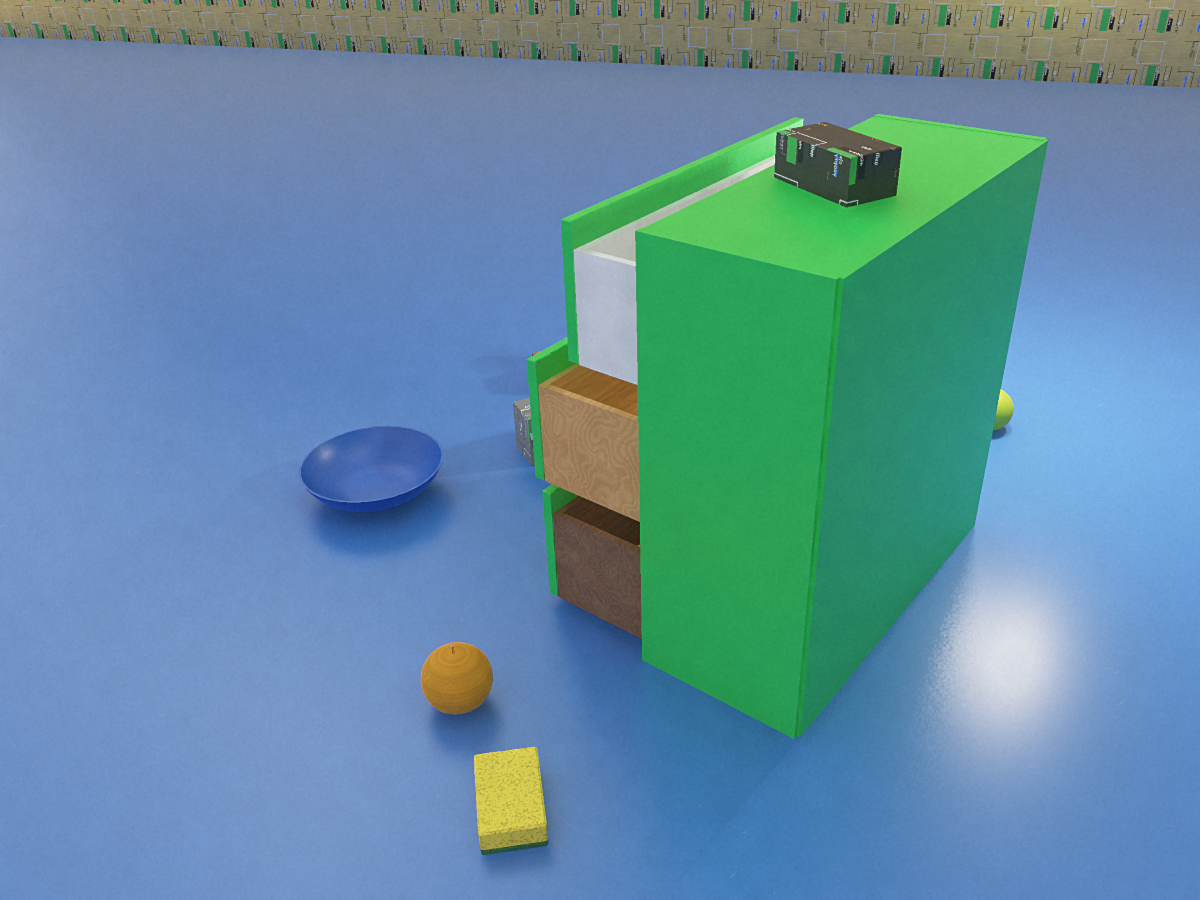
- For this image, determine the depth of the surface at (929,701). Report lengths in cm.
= 107.1
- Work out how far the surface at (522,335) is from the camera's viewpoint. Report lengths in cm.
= 184.5
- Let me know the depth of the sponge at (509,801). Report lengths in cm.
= 94.4
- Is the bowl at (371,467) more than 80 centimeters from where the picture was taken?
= yes
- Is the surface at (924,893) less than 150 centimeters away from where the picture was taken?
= yes
